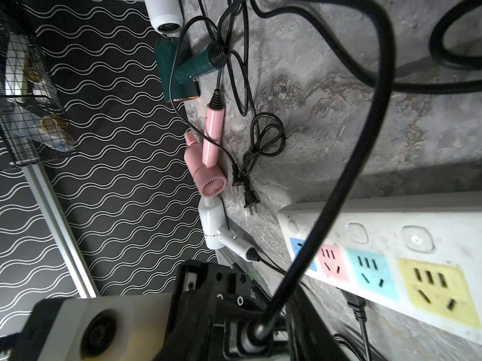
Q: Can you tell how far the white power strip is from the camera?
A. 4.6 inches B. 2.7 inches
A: A
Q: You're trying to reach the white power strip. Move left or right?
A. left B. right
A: B
